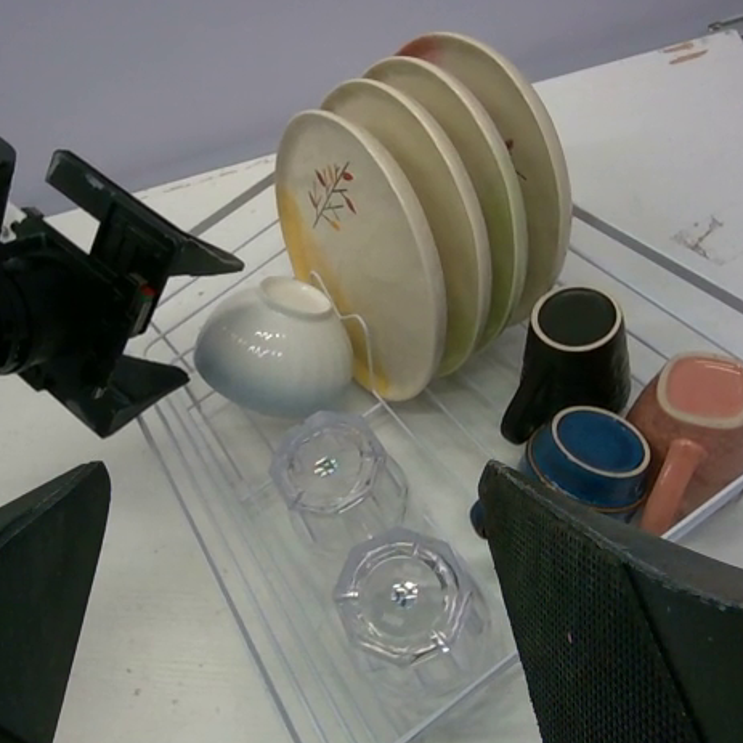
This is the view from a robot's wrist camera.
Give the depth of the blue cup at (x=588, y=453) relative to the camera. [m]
0.326 metres.
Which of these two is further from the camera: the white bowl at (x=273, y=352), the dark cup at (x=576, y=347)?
The white bowl.
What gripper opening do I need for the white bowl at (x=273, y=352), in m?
0.106 metres.
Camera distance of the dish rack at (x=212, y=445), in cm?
53.9 centimetres.
